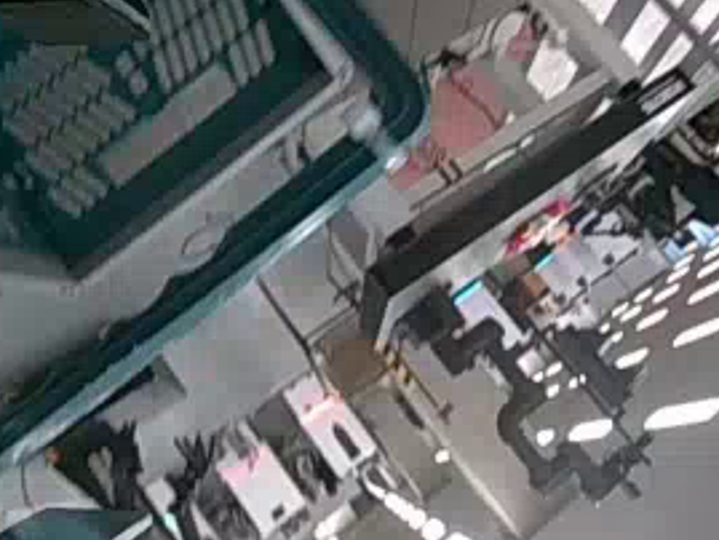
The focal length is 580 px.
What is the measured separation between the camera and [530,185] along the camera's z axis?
158.3 centimetres

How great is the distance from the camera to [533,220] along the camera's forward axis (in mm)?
1783

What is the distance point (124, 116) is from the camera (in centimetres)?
34.9

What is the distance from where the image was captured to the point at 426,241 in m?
1.49

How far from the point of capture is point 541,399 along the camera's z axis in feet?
5.75

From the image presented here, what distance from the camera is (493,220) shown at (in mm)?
1520

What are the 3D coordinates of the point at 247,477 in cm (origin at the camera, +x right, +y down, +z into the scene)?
(-105.6, 200.3, 574.3)

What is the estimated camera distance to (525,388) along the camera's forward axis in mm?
1718

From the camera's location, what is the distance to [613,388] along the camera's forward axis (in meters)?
4.14

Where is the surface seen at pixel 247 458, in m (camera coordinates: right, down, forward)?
(-1.060, 1.830, 5.776)

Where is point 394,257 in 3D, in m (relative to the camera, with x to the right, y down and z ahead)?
(0.093, -0.030, 1.478)

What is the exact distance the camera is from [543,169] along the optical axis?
5.282 feet
